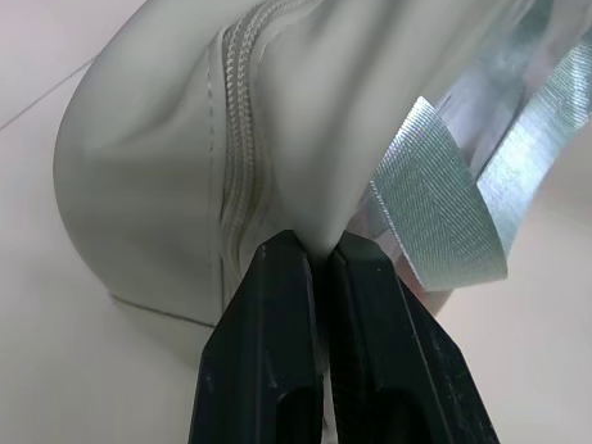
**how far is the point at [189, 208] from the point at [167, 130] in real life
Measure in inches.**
0.7 inches

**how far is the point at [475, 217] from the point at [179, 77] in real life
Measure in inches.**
2.8 inches

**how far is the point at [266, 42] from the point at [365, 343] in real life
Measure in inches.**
2.3 inches

